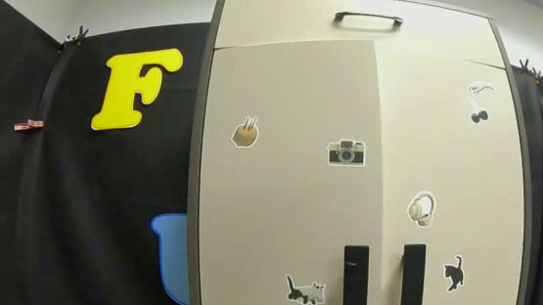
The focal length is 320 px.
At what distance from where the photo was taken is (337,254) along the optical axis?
0.36m

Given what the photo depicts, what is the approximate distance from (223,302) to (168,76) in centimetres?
82.3

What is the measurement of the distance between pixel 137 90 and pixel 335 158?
2.600 feet

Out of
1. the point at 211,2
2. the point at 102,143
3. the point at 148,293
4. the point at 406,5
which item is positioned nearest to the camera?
the point at 406,5

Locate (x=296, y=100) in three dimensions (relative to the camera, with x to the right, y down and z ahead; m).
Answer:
(0.033, -0.082, 0.425)

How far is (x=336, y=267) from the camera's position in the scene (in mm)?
359

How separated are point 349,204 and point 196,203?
20.5 centimetres

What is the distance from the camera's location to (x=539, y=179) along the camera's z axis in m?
0.90

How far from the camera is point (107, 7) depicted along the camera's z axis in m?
1.14

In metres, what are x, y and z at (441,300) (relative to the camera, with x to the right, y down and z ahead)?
(0.236, 0.225, 0.339)

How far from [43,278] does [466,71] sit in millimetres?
1246

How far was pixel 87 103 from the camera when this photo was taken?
36.55 inches

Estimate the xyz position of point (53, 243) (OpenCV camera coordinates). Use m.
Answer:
(-0.707, 0.282, 0.781)

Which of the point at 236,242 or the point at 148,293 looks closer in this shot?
the point at 236,242

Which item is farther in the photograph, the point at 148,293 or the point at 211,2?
the point at 211,2

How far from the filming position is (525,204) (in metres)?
0.36

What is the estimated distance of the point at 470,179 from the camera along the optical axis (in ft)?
1.26

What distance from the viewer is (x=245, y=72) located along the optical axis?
458 millimetres

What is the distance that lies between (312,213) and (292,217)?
1.05 inches

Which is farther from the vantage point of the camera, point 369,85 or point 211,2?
point 211,2

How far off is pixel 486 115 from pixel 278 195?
0.36 meters

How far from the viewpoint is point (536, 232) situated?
833 mm

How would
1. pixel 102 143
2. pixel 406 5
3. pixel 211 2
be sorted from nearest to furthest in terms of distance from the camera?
pixel 406 5 → pixel 102 143 → pixel 211 2
